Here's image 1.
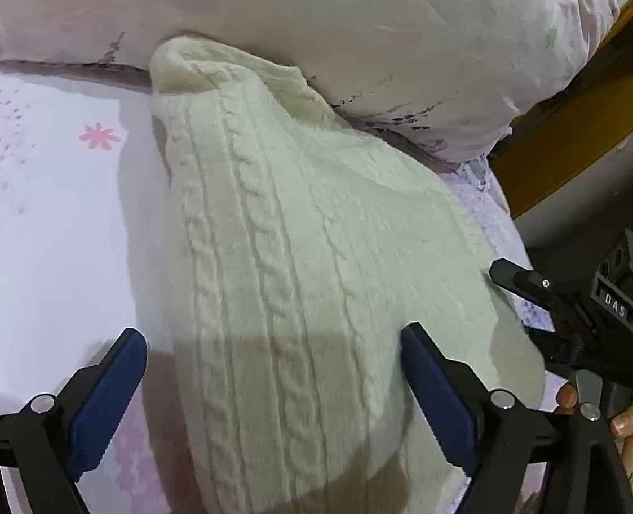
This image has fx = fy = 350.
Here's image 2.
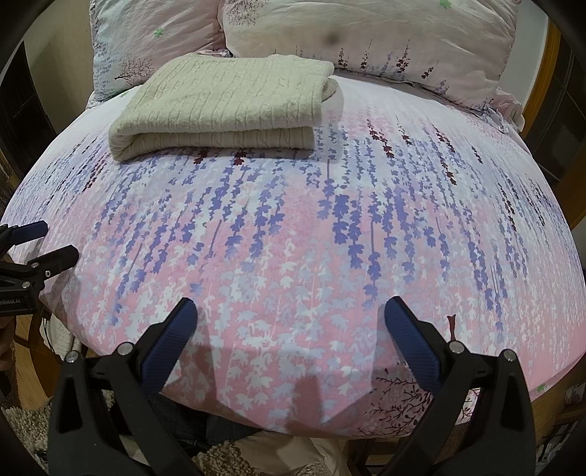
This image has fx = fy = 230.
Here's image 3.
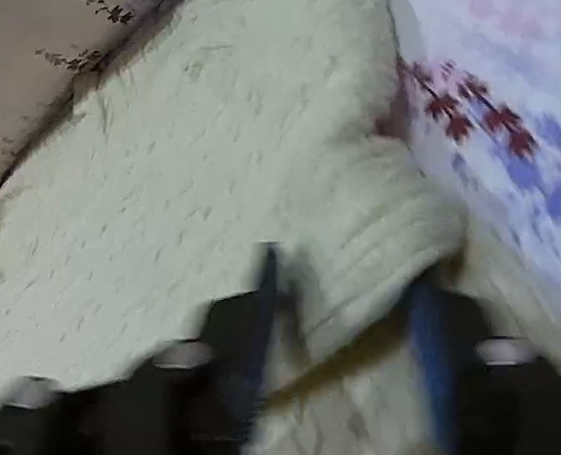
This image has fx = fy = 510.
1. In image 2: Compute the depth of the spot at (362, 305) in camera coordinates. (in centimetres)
Roughly 11.2 cm
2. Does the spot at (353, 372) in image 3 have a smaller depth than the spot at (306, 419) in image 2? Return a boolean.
False
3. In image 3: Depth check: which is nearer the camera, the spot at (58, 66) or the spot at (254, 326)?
The spot at (254, 326)
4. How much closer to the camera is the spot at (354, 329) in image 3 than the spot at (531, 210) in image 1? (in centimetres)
129.4 cm
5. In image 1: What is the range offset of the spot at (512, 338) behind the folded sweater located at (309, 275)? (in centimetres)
Roughly 10.7 cm
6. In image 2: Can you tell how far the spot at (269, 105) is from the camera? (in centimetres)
Roughly 14.5 cm
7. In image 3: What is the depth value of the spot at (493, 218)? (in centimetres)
Roughly 12.4 cm
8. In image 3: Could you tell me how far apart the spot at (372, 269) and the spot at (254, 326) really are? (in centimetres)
Roughly 2.9 cm
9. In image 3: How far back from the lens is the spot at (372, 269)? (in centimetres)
Roughly 10.7 cm
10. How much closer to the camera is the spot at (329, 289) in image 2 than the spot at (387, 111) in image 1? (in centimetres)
12.8 cm
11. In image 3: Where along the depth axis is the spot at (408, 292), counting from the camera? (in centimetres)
Roughly 10.6 cm
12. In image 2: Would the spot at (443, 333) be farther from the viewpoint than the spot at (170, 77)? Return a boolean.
False
